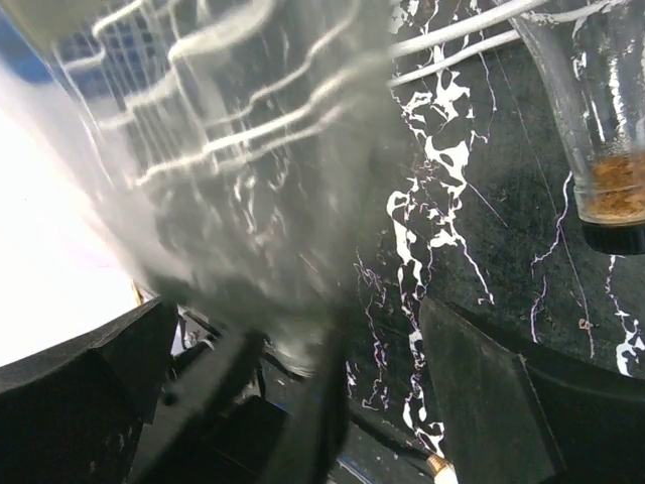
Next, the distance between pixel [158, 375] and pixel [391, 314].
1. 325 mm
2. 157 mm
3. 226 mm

3

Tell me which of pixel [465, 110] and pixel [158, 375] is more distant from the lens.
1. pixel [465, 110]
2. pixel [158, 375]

1

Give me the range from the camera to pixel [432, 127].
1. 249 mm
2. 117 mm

1

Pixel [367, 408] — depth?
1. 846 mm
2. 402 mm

2

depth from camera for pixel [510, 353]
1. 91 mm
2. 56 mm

1

